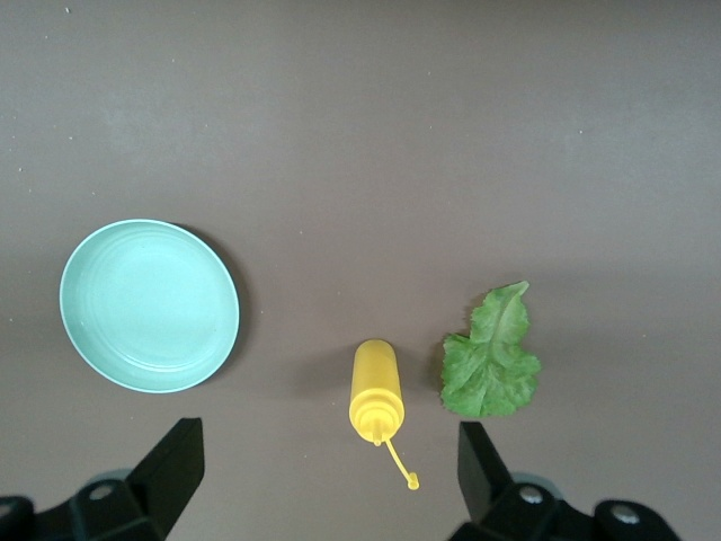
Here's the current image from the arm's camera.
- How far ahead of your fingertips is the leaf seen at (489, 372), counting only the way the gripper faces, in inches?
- About 12.8 in along the axis.
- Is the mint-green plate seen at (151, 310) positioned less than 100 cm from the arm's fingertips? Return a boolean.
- true
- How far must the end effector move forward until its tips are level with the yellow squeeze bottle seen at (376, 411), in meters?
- Roughly 0.189 m.
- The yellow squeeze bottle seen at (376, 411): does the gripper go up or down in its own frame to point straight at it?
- It's down.
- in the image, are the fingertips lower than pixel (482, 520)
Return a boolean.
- False.
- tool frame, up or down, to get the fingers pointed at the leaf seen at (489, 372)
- The gripper should go down.
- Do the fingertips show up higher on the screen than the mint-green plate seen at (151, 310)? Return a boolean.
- False.
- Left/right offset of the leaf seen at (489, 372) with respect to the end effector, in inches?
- Something like 6.3 in right.
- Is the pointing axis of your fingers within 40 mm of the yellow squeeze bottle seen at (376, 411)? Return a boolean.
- false
